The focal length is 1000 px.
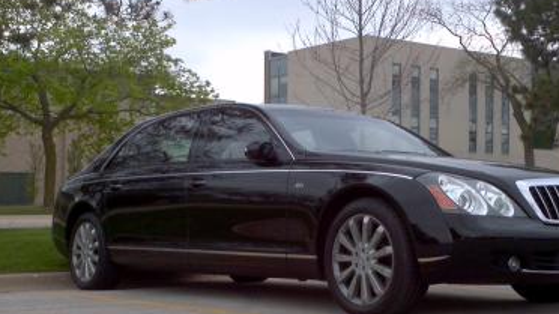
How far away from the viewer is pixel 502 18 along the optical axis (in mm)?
34712

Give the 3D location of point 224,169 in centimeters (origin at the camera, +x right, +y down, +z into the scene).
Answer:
(-44, 10, 809)

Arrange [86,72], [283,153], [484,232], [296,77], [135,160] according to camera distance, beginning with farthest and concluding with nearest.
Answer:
[296,77], [86,72], [135,160], [283,153], [484,232]

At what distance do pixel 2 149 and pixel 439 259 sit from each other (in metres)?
49.8

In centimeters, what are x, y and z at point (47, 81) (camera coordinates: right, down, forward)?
(-855, -276, 3758)

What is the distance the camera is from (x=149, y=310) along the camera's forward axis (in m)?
7.70

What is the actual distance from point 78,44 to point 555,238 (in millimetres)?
33408

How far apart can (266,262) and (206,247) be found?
2.49 feet

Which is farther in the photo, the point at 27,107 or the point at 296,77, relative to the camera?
the point at 296,77

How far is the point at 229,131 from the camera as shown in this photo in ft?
27.5

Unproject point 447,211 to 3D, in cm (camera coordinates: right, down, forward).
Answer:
(109, 35, 644)

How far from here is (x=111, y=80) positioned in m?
38.3

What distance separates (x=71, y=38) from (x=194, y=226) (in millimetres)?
31103

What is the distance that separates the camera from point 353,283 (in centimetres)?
683

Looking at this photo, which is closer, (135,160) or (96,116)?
(135,160)

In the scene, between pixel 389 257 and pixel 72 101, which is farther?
pixel 72 101

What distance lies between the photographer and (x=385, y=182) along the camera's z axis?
6.72 metres

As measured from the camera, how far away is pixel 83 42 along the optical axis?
3843 cm

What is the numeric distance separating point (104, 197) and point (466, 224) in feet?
13.6

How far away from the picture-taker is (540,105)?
92.4 ft

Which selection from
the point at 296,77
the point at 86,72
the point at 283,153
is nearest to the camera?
the point at 283,153

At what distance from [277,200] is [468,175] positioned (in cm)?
154

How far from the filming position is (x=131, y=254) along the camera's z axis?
8969mm
